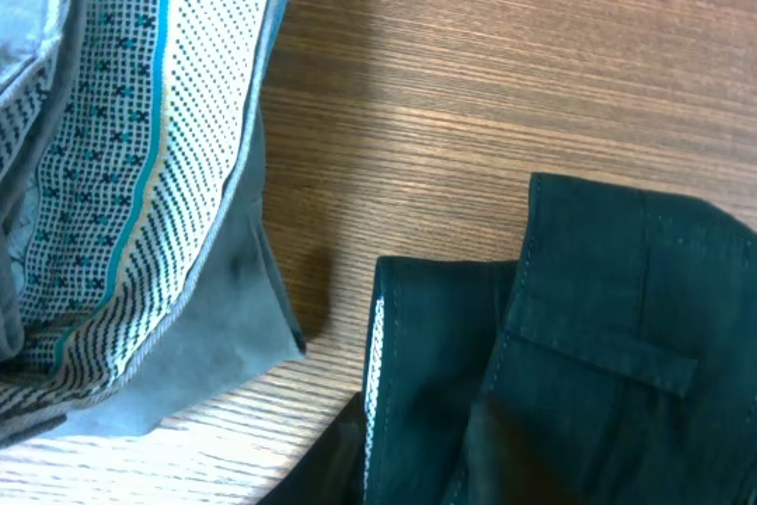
To line up with the cloth at (x=665, y=371), the gripper must shift right.
Counting only the direction the gripper points, the cloth at (x=665, y=371) is ahead of the jaw tips by 3.9 centimetres.
